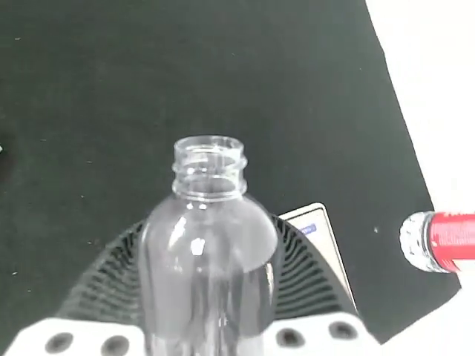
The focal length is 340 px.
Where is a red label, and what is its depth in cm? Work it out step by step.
Position in the image: (454, 242)
Endpoints: (451, 214), (451, 271)
Apparent size = 271 - 214 = 57 px
Real size ≈ 5.9 cm
Depth = focal length × real size / apparent size = 340 × 5.9 / 57 = 35.2 cm
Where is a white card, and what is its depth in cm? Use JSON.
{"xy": [323, 239], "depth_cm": 31.2}
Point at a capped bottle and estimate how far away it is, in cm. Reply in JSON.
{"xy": [416, 242], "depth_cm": 36.3}
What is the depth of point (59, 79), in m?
0.252
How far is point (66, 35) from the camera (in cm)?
26.2
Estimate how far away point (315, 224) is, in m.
0.313
